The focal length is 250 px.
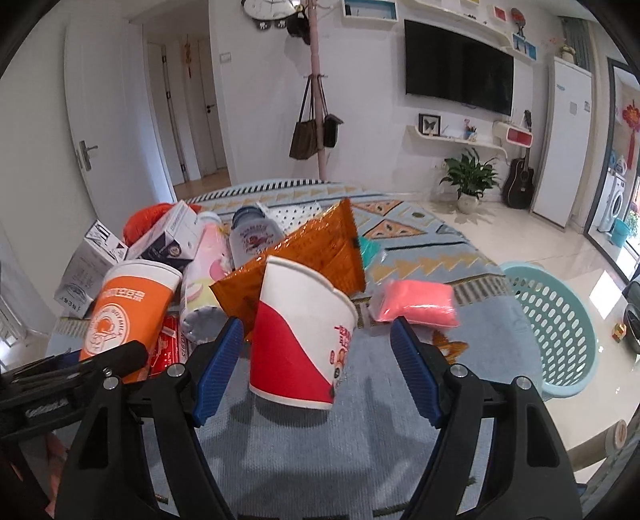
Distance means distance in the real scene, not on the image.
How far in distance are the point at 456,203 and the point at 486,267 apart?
1.998 meters

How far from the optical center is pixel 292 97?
1411mm

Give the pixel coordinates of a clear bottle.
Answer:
(252, 236)

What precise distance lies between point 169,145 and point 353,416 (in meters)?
3.379

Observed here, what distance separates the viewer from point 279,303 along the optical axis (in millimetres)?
122

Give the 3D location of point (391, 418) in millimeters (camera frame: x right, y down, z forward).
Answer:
(47, 102, 131)

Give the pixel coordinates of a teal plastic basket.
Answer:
(560, 320)

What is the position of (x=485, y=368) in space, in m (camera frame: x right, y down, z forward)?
(0.128, 0.083, 0.144)

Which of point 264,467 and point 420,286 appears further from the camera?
point 420,286

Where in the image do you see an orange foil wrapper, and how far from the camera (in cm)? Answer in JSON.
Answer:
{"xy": [320, 248], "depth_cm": 16.4}

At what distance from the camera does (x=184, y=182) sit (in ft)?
9.363

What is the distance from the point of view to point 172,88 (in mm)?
2067

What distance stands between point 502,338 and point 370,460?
0.146 metres

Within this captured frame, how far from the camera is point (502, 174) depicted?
5.775ft

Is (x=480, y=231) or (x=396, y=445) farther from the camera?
(x=480, y=231)

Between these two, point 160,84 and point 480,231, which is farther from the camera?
point 160,84

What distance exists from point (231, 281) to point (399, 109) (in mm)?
1846

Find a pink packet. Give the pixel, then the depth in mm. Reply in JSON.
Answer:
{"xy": [416, 304], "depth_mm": 169}

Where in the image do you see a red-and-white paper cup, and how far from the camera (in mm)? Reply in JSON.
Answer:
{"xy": [300, 340], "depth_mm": 119}

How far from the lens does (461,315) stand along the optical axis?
0.602 feet

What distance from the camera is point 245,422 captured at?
134 mm

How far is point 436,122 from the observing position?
1.514 metres
